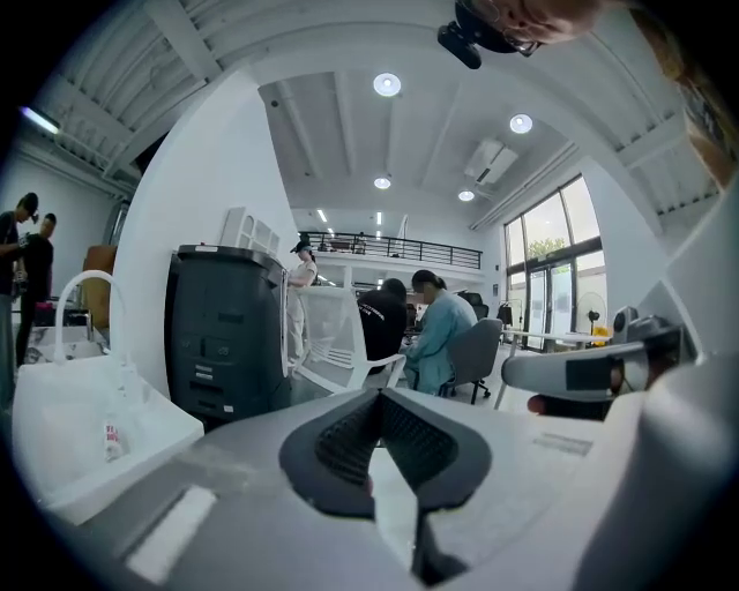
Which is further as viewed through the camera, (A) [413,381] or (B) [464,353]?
(A) [413,381]

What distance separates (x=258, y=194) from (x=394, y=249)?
458.1 cm

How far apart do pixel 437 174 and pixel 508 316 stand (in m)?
4.806

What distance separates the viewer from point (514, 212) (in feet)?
13.427

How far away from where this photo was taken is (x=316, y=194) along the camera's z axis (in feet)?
18.417

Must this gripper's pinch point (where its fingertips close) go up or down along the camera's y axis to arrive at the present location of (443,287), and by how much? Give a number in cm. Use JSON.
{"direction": "up", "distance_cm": 14.4}

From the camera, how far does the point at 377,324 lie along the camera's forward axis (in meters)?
0.933

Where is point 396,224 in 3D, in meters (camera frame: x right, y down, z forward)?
(0.922, -3.024, 6.580)

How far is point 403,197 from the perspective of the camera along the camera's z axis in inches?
218.36

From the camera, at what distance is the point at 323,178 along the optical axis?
5.543 meters

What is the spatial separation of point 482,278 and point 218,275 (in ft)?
21.465

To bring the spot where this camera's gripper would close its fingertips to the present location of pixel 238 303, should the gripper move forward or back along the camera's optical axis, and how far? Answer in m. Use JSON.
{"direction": "forward", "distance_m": 0.551}

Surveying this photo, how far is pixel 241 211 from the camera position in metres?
1.686

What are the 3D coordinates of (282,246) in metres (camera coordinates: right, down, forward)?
(-1.676, -0.993, 2.921)

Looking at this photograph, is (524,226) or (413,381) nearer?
(413,381)

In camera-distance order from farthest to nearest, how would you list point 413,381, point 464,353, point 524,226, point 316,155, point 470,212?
1. point 470,212
2. point 316,155
3. point 524,226
4. point 413,381
5. point 464,353

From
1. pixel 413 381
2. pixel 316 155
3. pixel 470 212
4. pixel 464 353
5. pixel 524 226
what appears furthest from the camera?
pixel 470 212

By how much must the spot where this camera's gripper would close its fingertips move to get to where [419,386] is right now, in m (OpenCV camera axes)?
(0.291, 0.503, 0.933)

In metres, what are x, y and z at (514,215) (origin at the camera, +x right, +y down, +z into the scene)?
(4.305, -2.607, 4.159)

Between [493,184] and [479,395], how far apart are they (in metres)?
5.828

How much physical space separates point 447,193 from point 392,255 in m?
3.005

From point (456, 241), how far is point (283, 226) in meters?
5.478

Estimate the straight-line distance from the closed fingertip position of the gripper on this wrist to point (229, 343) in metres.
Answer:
0.840

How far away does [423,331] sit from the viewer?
3.405ft

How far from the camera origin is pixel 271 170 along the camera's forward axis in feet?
7.263

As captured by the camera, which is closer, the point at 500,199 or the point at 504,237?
the point at 500,199

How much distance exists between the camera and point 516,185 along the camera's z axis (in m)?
3.327
